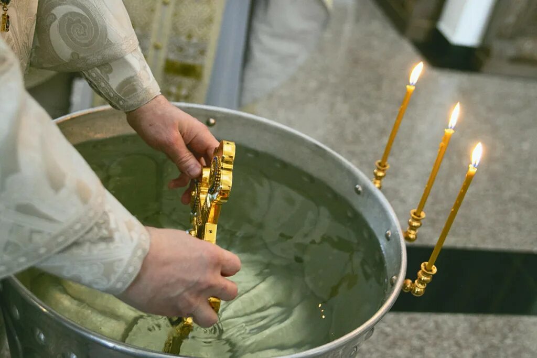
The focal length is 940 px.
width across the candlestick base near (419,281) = 26 millimeters.
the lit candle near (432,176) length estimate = 187 millimeters.
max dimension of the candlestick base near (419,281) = 45 millimeters.
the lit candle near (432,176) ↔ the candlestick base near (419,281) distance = 135 millimeters.
